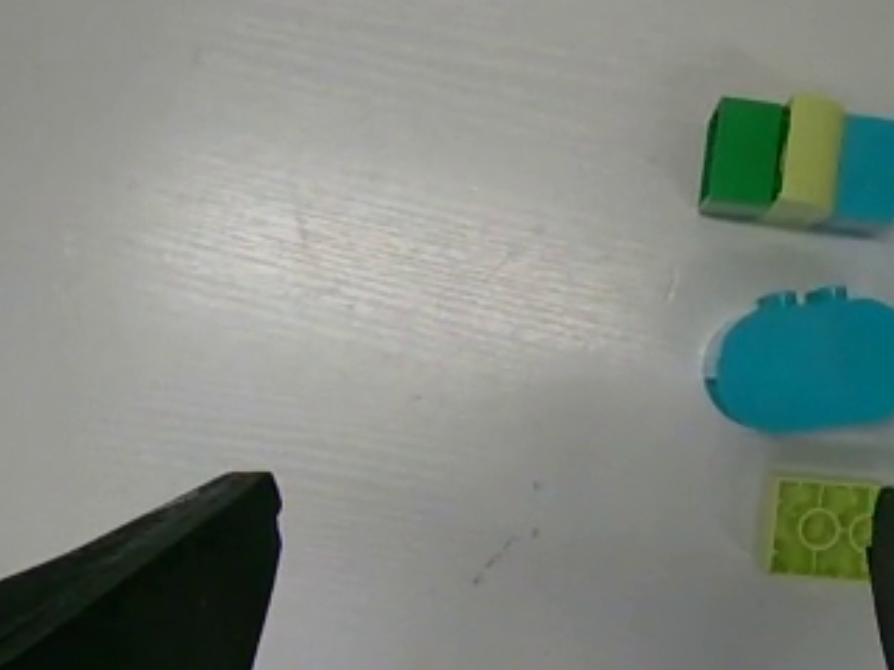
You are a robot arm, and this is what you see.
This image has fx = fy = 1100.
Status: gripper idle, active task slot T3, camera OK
(1) How far forward along the tool axis does the rounded cyan brick at x=814, y=361 sit relative to the gripper's fingertips? [centimeters] A rough figure will do.
Solution: About 13 centimeters along the axis.
(2) How far to the side of the end effector does the rounded cyan brick at x=814, y=361 lie? [centimeters] A rough figure will do.
Solution: About 7 centimeters right, I think.
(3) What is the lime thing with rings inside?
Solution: an upturned toy brick
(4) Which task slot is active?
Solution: T3
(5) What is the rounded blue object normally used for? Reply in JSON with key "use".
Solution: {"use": "building with toy bricks"}
(6) What forward advance puts the fingertips level with the lime square brick at x=828, y=520? [centimeters] A rough figure will do.
Solution: Approximately 10 centimeters.
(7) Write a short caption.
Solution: Colourful toy bricks lie along the right side of a pale surface, with black gripper fingers at the edges.
